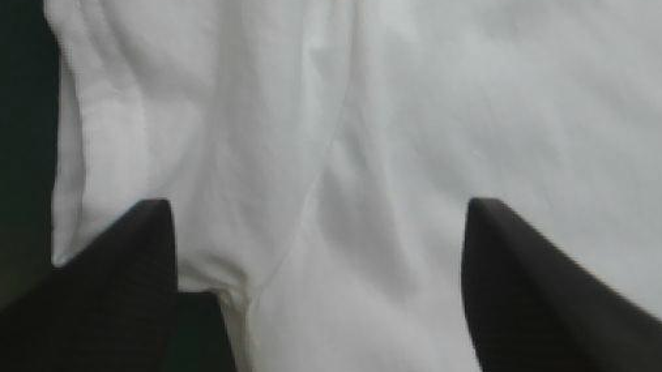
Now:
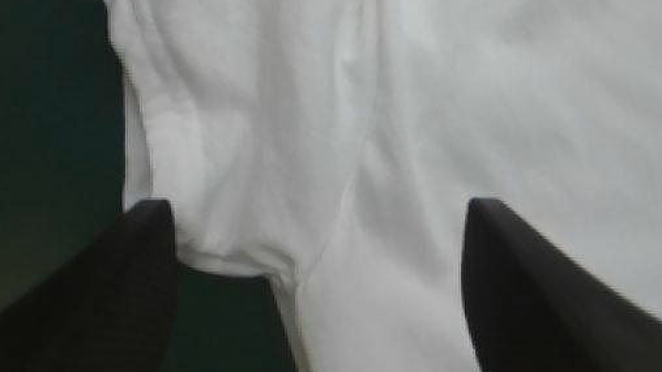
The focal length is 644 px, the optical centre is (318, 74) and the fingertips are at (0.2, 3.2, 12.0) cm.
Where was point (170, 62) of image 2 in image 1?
[114, 41]
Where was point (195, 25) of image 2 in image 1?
out of view
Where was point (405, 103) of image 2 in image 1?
[379, 100]
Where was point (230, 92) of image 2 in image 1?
[182, 78]
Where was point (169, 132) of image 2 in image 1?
[109, 123]
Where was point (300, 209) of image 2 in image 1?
[256, 215]
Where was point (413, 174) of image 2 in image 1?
[384, 179]
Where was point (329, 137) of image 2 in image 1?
[293, 134]
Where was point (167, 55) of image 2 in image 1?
[111, 33]
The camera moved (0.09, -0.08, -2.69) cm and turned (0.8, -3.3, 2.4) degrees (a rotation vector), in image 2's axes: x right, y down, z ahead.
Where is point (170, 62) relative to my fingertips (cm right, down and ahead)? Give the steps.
Match in image 1: (114, 41)
Lens distortion: small, but the shift is too small to rely on once the turn is undone
Depth by eye ≈ 22.4 cm
Right of the camera = (x − centre x) × depth ÷ focal length = (170 − 318) × 22.4 ÷ 644 = -5.1 cm
Down from the camera = (y − centre y) × depth ÷ focal length = (62 − 74) × 22.4 ÷ 644 = -0.4 cm
Offset = (right, down, depth) − fingertips = (-5.1, -0.4, 22.4) − (0.2, 3.2, 12.0) = (-5.3, -3.6, 10.4) cm
Between the fingers? no
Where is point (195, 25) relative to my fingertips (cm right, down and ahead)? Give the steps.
Match in image 1: out of view, so can't triangulate
Depth by eye ≈ 22.1 cm
Right of the camera = (x − centre x) × depth ÷ focal length = (195 − 318) × 22.1 ÷ 644 = -4.2 cm
Down from the camera = (y − centre y) × depth ÷ focal length = (25 − 74) × 22.1 ÷ 644 = -1.7 cm
Offset = (right, down, depth) − fingertips = (-4.2, -1.7, 22.1) − (0.2, 3.2, 12.0) = (-4.4, -4.9, 10.1) cm
Between the fingers? no
